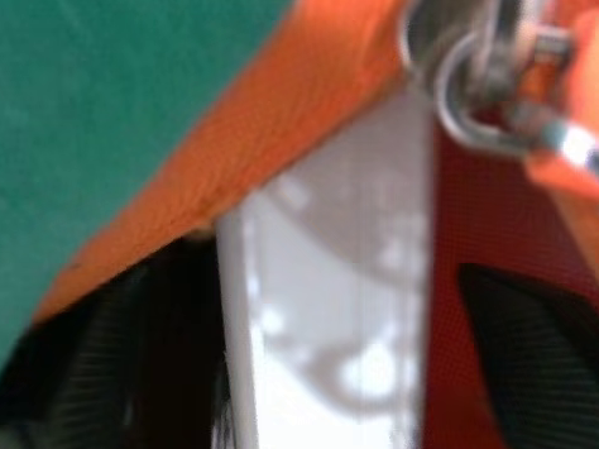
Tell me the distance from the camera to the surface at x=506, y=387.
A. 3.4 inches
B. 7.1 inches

A. 3.4 inches

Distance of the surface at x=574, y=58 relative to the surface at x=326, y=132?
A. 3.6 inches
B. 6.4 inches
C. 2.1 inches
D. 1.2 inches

D. 1.2 inches

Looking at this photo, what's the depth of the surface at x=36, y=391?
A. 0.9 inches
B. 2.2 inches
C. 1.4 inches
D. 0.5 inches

B. 2.2 inches

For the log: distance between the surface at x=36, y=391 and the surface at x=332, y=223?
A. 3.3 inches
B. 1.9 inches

B. 1.9 inches

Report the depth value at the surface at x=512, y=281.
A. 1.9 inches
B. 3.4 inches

B. 3.4 inches

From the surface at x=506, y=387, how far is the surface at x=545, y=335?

0.7 inches

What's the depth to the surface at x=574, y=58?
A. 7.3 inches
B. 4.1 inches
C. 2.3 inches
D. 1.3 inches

C. 2.3 inches

